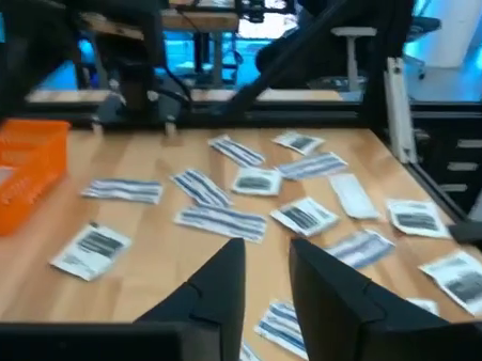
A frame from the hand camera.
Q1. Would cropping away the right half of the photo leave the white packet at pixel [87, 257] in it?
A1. Yes

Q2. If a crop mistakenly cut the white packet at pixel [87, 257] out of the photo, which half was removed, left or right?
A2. Left

